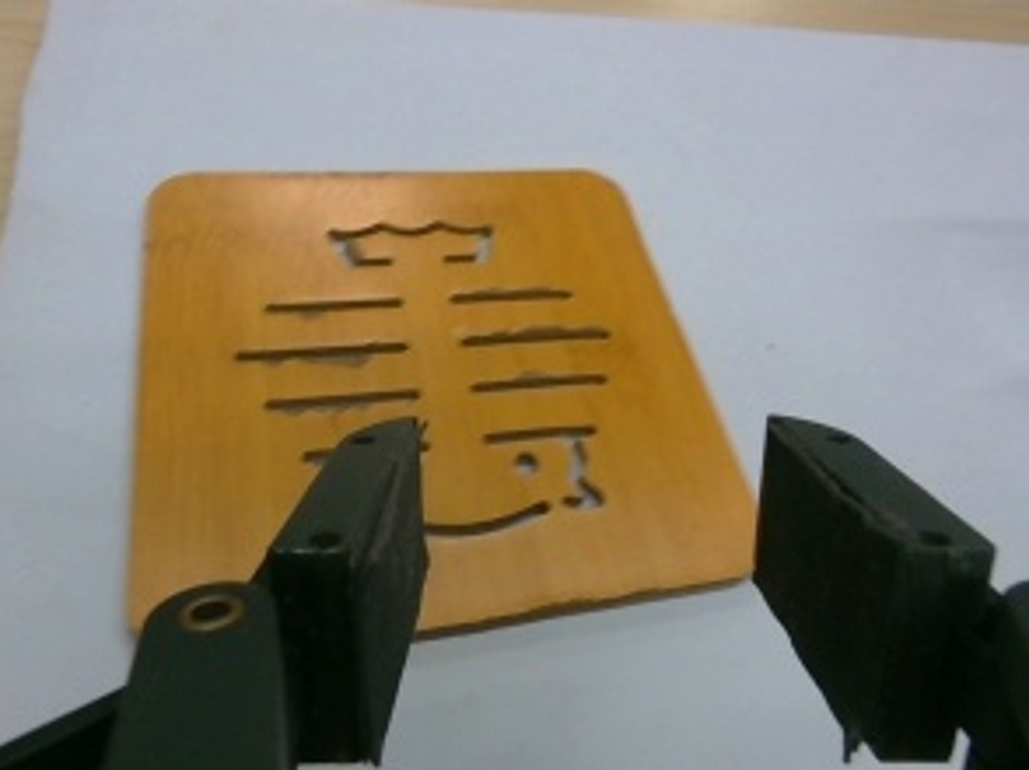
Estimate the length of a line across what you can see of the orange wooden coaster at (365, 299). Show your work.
Real span ≈ 14.0 cm
Opposite edges: (141, 400), (708, 400)
Apparent span = 708 - 141 = 567 px
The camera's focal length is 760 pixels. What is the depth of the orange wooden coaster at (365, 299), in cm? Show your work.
Distance from the camera = focal length · real span / apparent span = 760 · 14.0 / 567 = 18.8 cm
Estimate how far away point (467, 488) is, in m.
0.175
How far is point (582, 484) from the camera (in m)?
0.182
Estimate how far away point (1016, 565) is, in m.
0.196
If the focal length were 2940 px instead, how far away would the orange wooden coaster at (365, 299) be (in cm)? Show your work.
Distance from the camera = focal length · real span / apparent span = 2940 · 14.0 / 567 = 72.6 cm
